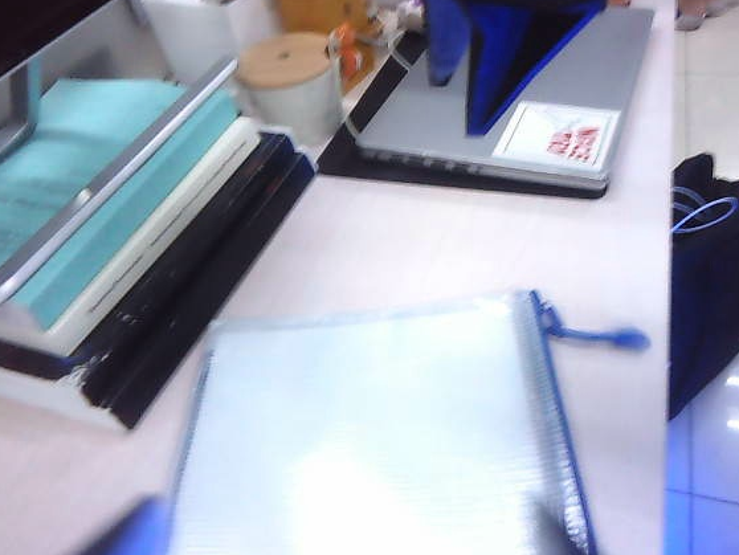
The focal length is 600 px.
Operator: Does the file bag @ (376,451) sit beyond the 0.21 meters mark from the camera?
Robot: yes
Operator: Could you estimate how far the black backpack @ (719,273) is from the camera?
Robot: 0.958 meters
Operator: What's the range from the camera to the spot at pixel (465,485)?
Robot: 0.332 meters
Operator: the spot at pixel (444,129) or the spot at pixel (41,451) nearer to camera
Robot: the spot at pixel (41,451)
